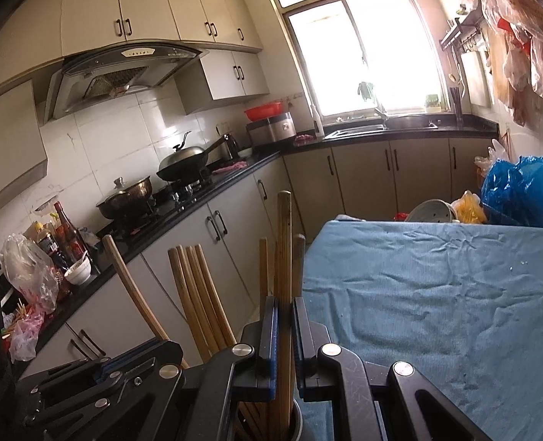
Q: What's the camera depth reading for pixel (354, 328) (mm)? Answer in JSON.
A: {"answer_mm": 280}
Q: Distance of pixel (152, 89) from the lens (mm)? Answer in JSON.
A: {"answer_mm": 1282}
Q: Calculate the distance from pixel (421, 219) to the blue tablecloth seen at (457, 303). In mm, please. Answer in JSON.
A: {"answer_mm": 588}
